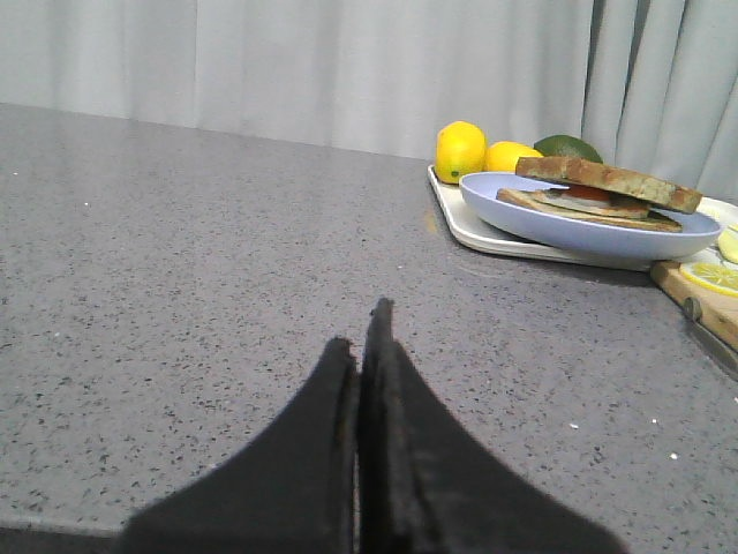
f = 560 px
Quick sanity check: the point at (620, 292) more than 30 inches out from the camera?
no
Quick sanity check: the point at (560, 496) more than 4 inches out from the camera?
yes
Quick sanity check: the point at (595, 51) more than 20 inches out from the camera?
yes
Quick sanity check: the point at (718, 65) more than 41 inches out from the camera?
no
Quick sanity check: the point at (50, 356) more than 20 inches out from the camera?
no
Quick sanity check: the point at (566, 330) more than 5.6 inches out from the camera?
yes
